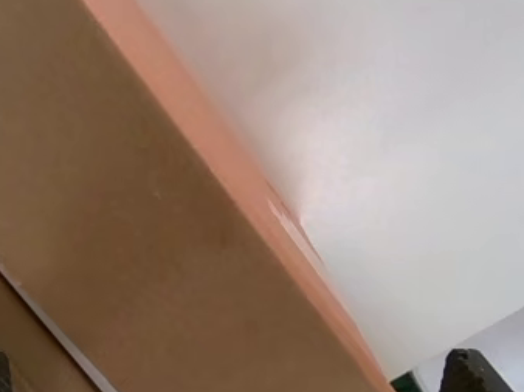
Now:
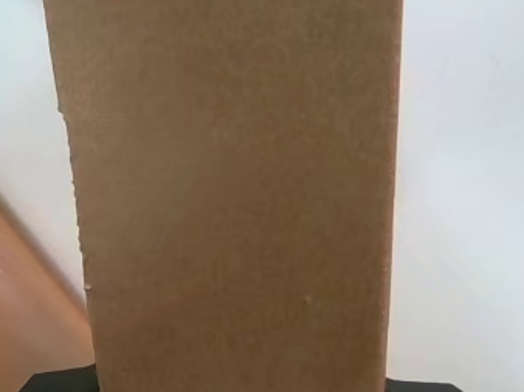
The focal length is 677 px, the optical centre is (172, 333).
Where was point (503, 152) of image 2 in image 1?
[394, 1]
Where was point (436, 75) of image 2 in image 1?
out of view
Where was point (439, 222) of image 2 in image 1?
[321, 86]
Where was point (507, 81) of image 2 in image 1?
out of view
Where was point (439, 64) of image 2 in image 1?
out of view
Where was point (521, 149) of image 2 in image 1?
out of view
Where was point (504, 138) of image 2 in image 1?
out of view
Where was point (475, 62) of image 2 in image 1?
out of view
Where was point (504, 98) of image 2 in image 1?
out of view
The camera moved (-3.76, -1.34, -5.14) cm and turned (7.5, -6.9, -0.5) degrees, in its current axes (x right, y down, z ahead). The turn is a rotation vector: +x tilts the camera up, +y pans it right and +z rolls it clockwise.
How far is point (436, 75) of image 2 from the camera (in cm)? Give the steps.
Match in image 1: out of view, so can't triangulate
Depth by eye ≈ 35.0 cm
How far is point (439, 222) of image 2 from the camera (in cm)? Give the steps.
Match in image 1: (321, 86)
Lens distortion: small
With the camera's turn undone = (321, 86) rotated by (-7.5, 6.9, 0.5) degrees = (404, 178)
Parallax in y = 178 − 222 = -44 px
Pixels from centre = 178 − 333 = -155 px
Depth = (focal length × move down − pixels from centre × move ahead) / parallax = (677 × (-1.34) − (-155) × (-5.14)) / (-44) = (-907.18 − 796.7) / (-44) = -1703.88 / (-44) = 38.7 cm
